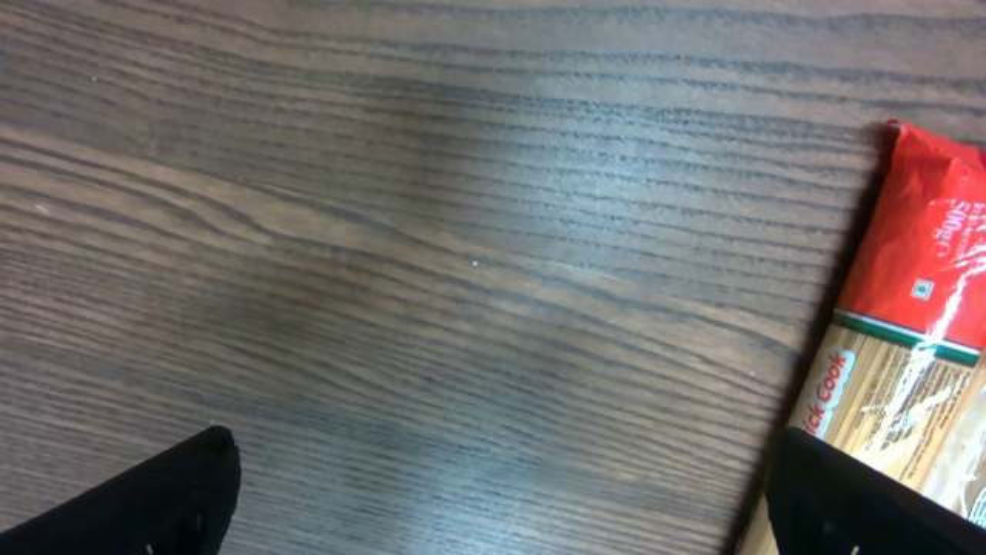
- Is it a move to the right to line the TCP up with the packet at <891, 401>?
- yep
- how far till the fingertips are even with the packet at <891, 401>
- 60 mm
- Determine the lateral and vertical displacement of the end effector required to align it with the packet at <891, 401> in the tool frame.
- right: 133 mm and down: 38 mm
